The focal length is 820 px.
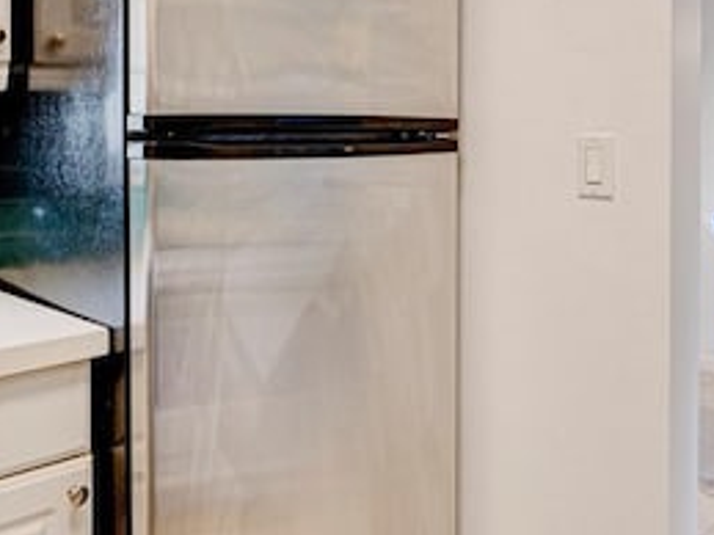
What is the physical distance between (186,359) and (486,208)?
2.51 feet

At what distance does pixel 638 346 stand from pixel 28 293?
116 centimetres

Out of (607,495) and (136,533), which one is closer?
(136,533)

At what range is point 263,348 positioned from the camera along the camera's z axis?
139 cm

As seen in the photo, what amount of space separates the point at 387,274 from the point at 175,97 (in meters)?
0.55

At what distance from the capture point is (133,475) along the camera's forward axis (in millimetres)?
1315

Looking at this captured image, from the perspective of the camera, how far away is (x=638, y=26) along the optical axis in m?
1.49

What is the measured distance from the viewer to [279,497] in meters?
1.45

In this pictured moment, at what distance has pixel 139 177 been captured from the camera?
1.24 meters

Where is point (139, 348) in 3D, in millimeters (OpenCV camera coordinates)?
(-339, 122, 1278)

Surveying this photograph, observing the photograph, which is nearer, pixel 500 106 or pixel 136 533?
pixel 136 533

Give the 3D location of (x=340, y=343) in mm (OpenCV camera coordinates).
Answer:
(-34, 130, 1506)

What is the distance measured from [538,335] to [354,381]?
416 mm

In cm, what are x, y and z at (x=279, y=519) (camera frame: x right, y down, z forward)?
(-14, 42, 145)

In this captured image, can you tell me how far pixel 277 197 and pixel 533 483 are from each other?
33.0 inches

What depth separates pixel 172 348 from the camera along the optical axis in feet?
4.22

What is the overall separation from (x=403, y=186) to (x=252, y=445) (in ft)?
1.82

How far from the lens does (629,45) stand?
4.94ft

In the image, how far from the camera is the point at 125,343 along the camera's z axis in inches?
51.7

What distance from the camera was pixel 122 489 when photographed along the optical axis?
1350 mm
